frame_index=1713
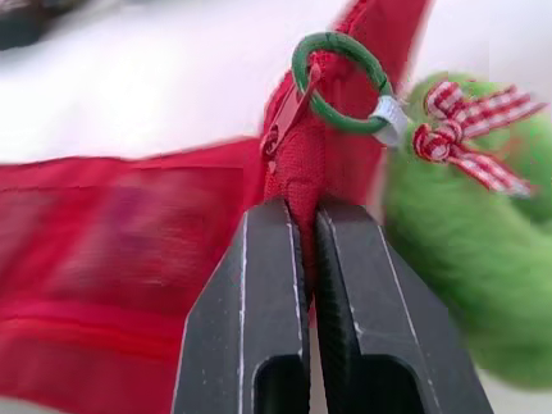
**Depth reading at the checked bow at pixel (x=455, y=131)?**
About 0.107m.

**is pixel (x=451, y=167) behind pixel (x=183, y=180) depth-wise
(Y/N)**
N.

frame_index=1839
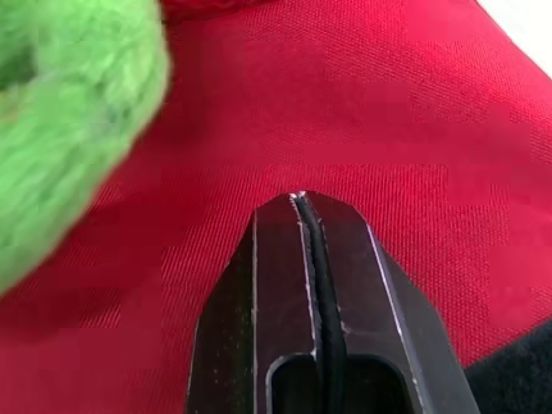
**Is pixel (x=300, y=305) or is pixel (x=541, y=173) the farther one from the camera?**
Pixel (x=541, y=173).

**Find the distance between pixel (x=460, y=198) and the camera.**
About 0.105m.

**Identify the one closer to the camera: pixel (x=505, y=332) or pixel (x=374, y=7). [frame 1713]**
Pixel (x=505, y=332).

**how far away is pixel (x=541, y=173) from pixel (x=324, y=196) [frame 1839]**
About 0.054m.

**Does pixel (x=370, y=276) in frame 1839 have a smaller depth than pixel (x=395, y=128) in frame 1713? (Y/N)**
Y.

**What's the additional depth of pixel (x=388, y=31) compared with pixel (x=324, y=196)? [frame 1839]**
About 0.032m.

